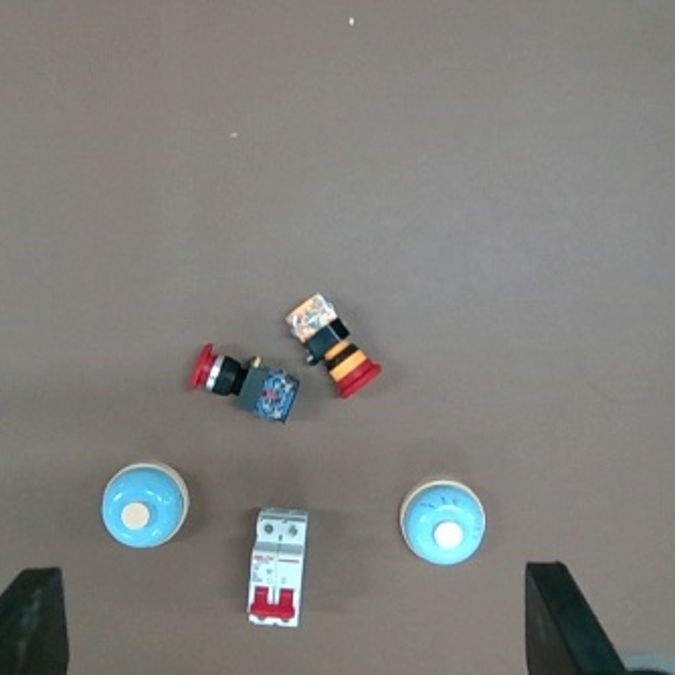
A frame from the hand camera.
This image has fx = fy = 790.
**Do we move right or left to line up with the light-blue dome-shaped bell at pixel x=146, y=498?**
Left

**Distance of the light-blue dome-shaped bell at pixel x=146, y=498 from the lens (centimeters)? Round it.**
57 cm

